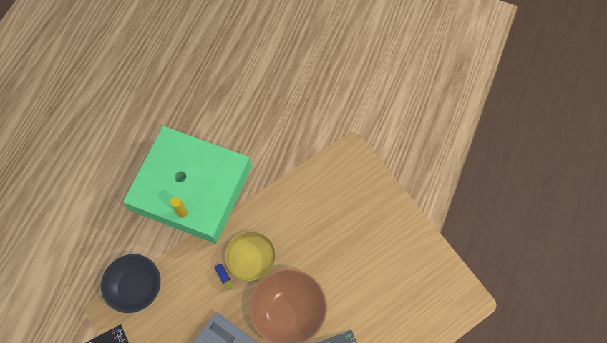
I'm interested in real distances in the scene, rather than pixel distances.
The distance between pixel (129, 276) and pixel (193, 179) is 21.6 centimetres.
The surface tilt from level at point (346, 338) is 27 deg.
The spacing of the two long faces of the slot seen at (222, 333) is 1.4 centimetres.
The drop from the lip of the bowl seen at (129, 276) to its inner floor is 3.4 centimetres.
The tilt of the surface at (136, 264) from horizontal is 48 deg.
